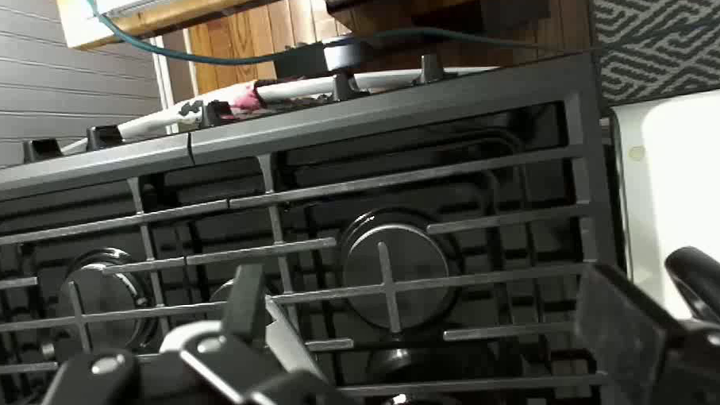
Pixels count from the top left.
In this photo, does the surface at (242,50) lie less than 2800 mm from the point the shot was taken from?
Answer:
yes
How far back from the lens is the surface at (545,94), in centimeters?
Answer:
51.1 cm
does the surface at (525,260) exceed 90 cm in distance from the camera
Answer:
no
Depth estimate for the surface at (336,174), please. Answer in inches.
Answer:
22.5 in
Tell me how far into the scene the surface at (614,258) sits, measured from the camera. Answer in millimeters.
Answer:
515 mm
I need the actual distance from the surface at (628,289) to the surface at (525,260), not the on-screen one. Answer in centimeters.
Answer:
42.9 cm
